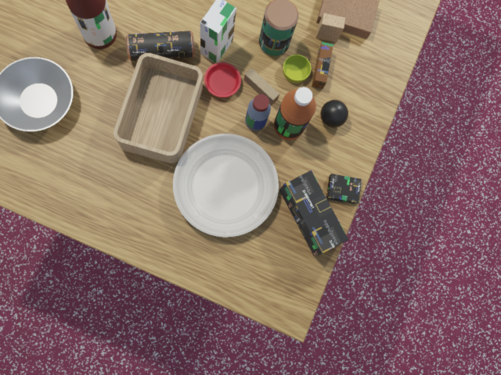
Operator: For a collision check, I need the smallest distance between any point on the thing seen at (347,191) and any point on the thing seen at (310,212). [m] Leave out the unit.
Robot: 0.018
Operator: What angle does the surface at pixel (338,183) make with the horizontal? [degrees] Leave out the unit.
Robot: 0
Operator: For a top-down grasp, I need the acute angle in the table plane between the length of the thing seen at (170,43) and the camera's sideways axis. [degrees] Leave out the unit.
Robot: 6
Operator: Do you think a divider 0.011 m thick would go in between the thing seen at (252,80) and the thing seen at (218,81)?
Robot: No.
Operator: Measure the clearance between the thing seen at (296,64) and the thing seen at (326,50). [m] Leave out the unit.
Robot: 0.010
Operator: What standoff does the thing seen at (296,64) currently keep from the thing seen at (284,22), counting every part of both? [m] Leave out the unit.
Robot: 0.017
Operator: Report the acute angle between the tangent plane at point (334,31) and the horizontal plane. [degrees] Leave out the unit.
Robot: 90
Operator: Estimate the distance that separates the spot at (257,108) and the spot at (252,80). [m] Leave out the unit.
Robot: 0.119
